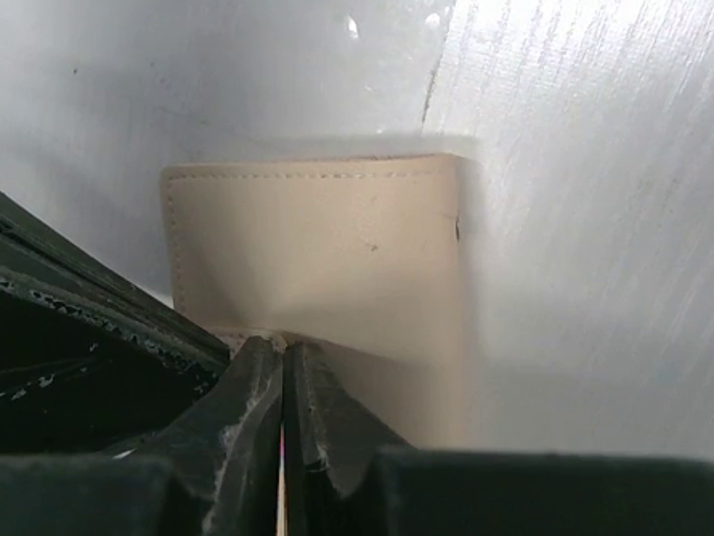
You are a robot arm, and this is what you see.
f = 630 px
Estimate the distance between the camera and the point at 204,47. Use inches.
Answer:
6.4
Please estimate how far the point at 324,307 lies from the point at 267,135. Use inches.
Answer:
1.9
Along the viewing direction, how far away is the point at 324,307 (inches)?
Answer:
5.8
